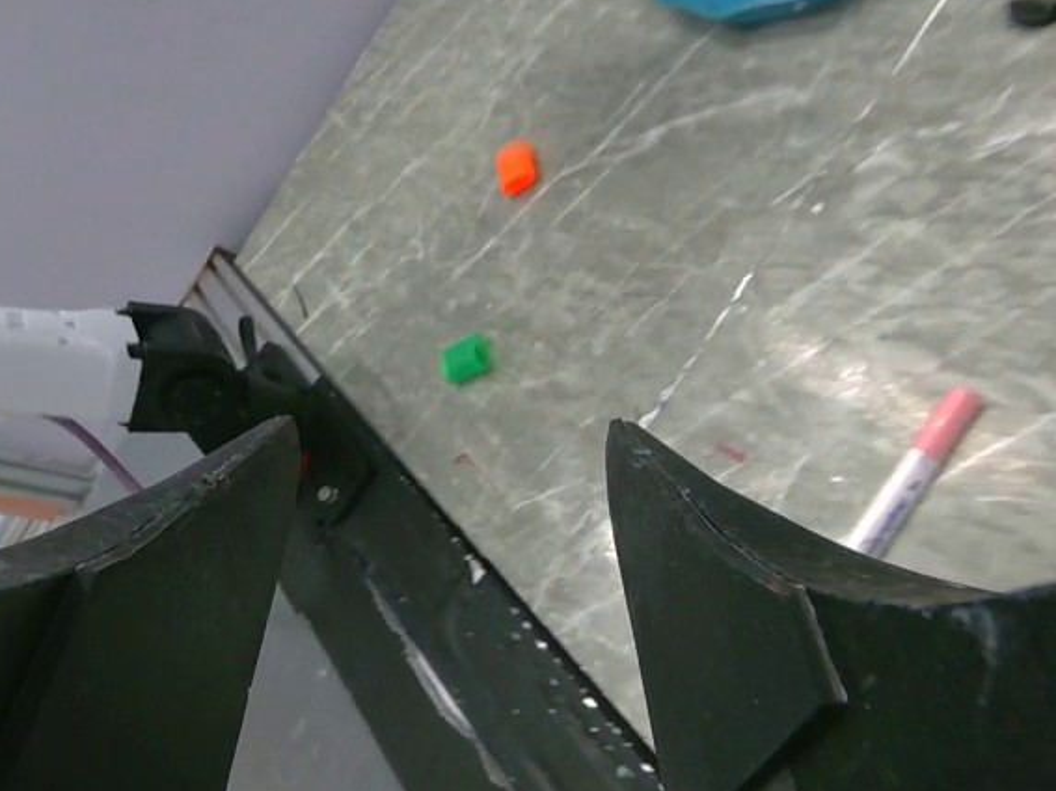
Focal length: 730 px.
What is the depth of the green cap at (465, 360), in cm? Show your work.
Physical span: about 3.6 cm
Opposite edges: (441, 373), (491, 348)
Apparent span = sqrt((491 - 441)^2 + (373 - 348)^2) = 56 px
Depth = focal length * physical span / apparent span = 730 * 3.6 / 56 = 46.9 cm
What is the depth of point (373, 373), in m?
0.544
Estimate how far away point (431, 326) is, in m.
0.521
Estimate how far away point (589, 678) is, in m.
0.357
